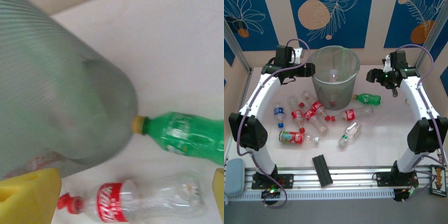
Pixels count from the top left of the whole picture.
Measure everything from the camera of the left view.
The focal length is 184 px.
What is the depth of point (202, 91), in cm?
29.7
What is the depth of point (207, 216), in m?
0.27
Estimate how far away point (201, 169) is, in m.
0.28
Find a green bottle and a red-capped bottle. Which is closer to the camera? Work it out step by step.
Green bottle: pixel (198, 137), depth ≈ 23.9 cm
Red-capped bottle: pixel (140, 200), depth ≈ 28.4 cm
Comparison: 23.9 < 28.4
Closer: green bottle
